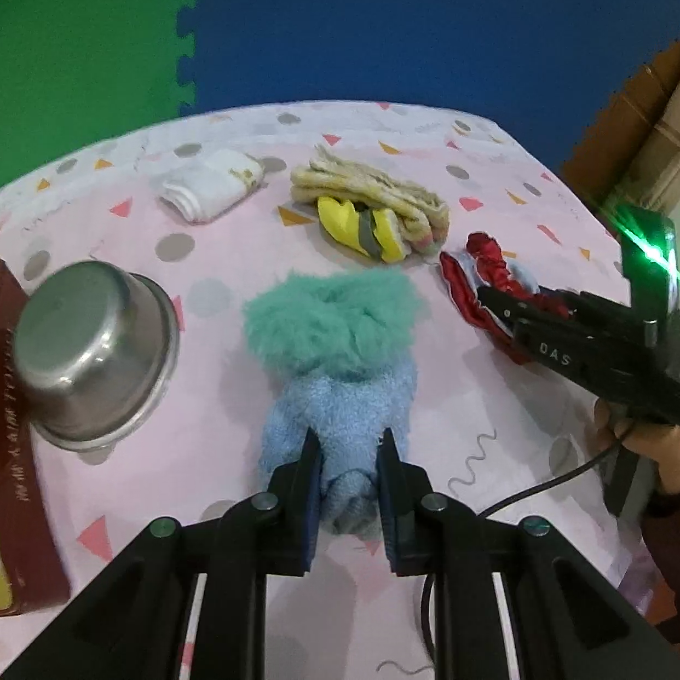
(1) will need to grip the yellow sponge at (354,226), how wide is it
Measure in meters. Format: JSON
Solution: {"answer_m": 0.034}
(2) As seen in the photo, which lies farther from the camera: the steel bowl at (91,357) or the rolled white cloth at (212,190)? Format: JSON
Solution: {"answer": "rolled white cloth"}
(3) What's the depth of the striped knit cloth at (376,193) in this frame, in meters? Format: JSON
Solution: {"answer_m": 0.214}
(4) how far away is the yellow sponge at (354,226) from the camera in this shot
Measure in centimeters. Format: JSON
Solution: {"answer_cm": 22.1}
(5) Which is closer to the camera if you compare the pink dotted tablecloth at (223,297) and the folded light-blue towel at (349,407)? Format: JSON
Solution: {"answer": "folded light-blue towel"}
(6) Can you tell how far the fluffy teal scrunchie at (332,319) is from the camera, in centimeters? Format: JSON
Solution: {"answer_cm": 12.4}
